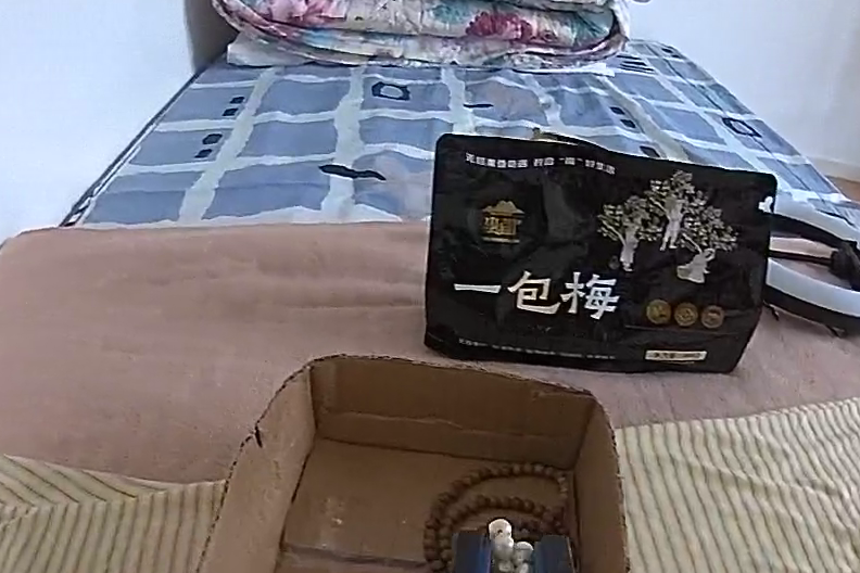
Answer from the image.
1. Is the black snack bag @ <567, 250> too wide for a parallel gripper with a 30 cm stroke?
No
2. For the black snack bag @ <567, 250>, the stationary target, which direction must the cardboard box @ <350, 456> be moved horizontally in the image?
Right
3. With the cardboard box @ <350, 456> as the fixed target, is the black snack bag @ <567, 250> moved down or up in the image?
Down
